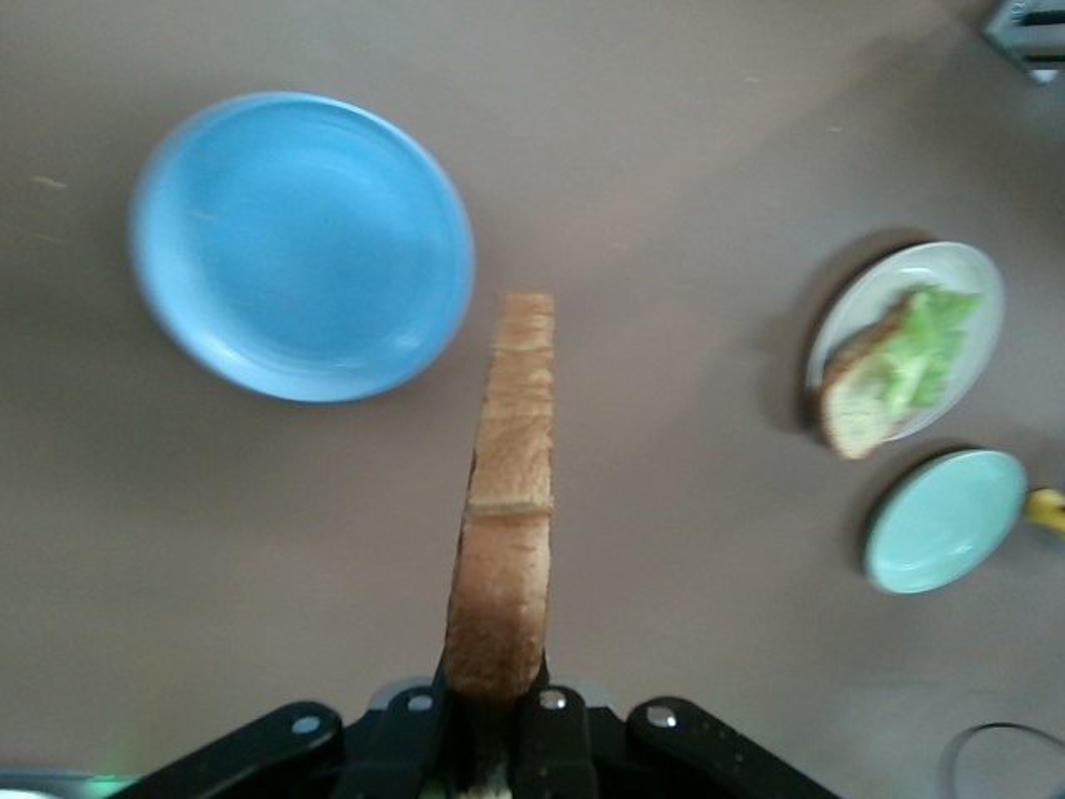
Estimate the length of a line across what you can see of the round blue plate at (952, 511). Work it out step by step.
Real size ≈ 20.4 cm
Edge pixels: (877, 585), (1008, 454)
Apparent size = √((1008 − 877)² + (585 − 454)²) = 185 px
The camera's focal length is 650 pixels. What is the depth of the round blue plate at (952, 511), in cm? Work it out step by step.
Distance = focal length × real size / apparent size = 650 × 20.4 / 185 = 71.7 cm
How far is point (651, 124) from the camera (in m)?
0.456
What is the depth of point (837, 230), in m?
0.539
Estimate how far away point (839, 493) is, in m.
0.691
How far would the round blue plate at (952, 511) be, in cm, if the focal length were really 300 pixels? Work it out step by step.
Distance = focal length × real size / apparent size = 300 × 20.4 / 185 = 33.1 cm
